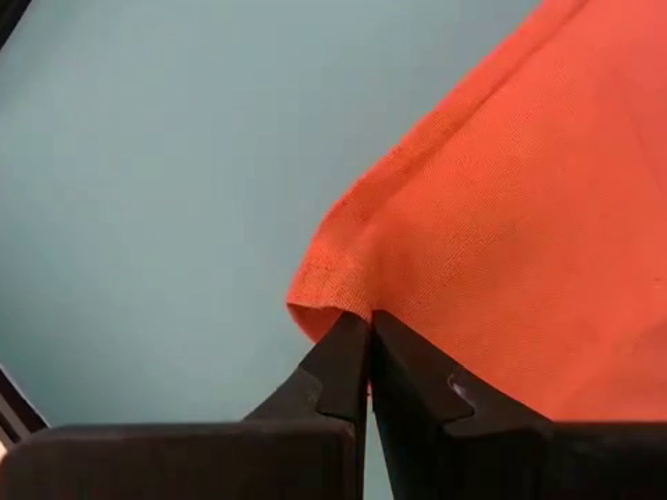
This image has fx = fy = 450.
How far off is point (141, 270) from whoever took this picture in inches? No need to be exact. 9 inches
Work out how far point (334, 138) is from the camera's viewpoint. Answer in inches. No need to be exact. 8 inches
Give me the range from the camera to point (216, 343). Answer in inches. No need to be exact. 9 inches
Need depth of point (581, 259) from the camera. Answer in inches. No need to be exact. 6 inches
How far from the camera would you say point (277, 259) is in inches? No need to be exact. 9 inches
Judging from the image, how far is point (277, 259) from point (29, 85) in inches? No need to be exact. 6 inches
